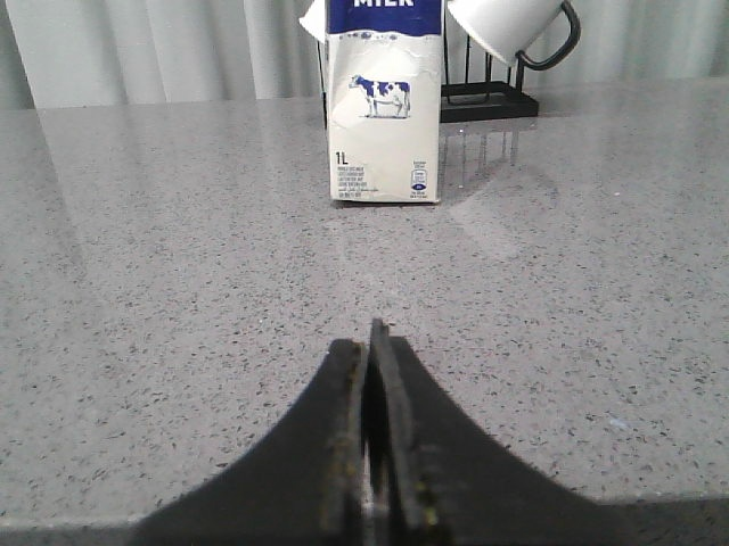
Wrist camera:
<question>Distance between the surface at 334,381 and the surface at 62,204 please
(Unit: millimetres) Just the number.</question>
<answer>401</answer>
<question>distance from camera to the surface at 187,258? (Unit: millimetres) Just the number.</question>
<answer>334</answer>
<question>Estimate how far the surface at 407,49 lies from the surface at 332,41 in the physical scene. (Unit: millimetres) Just the number.</question>
<answer>46</answer>
<question>When you look at this picture and think about how far things are from the camera, which would you say is nearer, the surface at 334,381 or the surface at 407,49?</question>
<answer>surface at 334,381</answer>
<question>Say the depth of the surface at 387,265. (Unit: millimetres) Just the number.</question>
<answer>314</answer>
